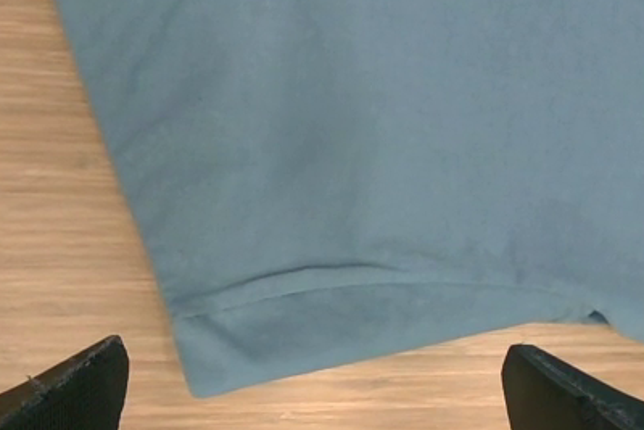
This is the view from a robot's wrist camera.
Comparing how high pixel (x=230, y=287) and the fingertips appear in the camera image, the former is higher.
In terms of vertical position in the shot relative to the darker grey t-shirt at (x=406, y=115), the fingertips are further down.
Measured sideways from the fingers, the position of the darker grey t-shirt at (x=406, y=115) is 39 millimeters to the right.
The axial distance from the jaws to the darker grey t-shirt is 171 millimeters.
